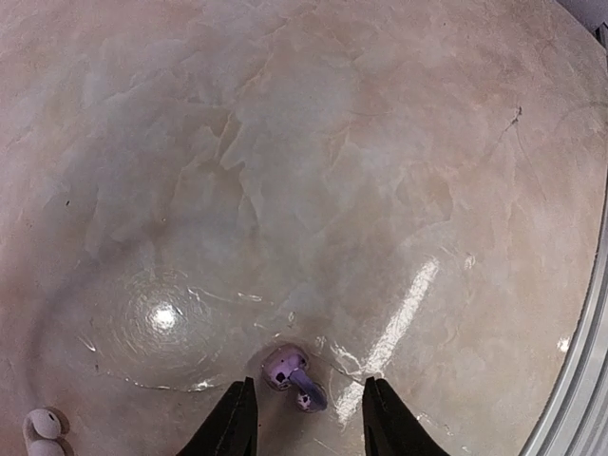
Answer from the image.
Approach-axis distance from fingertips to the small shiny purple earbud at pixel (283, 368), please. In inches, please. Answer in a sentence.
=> The axial distance from the jaws to the small shiny purple earbud at pixel (283, 368) is 0.8 in.
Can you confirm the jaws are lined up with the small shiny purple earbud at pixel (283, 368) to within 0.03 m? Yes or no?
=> Yes
